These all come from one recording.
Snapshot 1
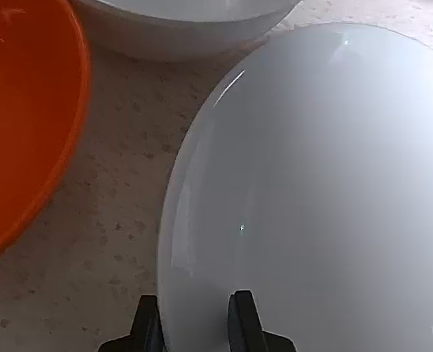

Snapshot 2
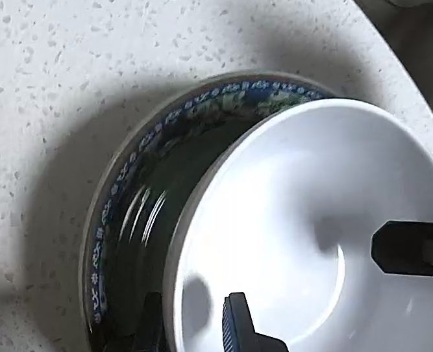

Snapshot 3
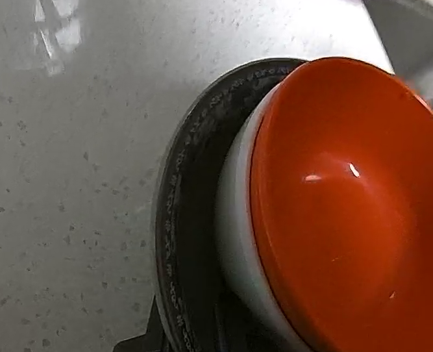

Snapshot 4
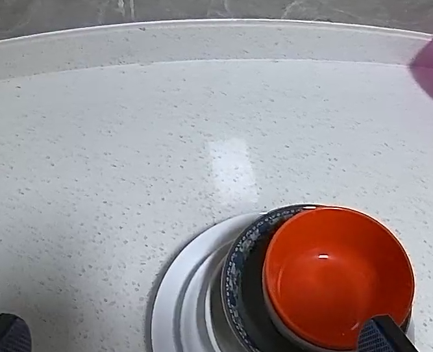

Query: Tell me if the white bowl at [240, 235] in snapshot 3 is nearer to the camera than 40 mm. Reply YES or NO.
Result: NO
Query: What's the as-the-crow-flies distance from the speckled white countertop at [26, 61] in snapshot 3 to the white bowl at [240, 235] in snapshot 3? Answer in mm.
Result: about 134 mm
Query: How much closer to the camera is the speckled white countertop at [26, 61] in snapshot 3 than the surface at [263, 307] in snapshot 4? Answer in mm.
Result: 84 mm
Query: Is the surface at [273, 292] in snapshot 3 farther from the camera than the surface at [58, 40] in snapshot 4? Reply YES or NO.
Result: NO
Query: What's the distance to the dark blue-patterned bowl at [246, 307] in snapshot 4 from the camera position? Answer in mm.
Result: about 255 mm
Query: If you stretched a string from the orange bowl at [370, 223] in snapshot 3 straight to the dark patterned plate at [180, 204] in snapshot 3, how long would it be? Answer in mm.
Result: about 76 mm
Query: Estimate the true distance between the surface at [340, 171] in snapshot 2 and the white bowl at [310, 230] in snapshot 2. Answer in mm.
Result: about 23 mm
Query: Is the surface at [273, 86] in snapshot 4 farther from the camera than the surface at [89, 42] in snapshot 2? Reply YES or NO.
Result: YES
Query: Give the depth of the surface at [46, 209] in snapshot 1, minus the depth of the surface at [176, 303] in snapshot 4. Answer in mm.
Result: -191 mm
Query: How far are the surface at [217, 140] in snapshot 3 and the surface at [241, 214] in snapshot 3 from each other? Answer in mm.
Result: about 30 mm
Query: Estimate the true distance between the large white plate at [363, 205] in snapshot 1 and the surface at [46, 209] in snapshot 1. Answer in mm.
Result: about 113 mm
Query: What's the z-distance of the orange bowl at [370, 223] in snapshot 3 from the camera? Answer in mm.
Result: about 140 mm
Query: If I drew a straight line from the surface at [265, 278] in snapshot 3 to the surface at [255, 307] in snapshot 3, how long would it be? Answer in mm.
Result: about 10 mm
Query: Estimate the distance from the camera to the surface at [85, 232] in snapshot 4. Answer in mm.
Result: about 356 mm
